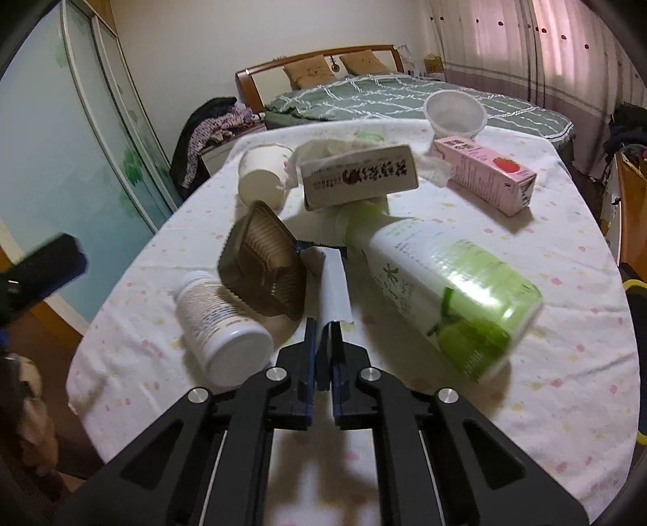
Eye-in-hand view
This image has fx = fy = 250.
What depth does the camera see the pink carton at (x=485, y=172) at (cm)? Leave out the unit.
19.6
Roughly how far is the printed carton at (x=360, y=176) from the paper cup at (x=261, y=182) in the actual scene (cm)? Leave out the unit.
14.8
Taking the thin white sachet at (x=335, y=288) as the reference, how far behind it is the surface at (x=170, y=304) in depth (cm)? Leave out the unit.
8.9
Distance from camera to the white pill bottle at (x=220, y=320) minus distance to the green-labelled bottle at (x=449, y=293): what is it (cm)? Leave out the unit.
2.9
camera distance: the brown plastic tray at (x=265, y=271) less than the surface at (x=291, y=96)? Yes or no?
yes
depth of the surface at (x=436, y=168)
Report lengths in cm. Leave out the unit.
15.6
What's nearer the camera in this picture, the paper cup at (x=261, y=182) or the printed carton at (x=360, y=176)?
printed carton
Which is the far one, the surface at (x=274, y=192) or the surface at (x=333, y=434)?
surface at (x=274, y=192)
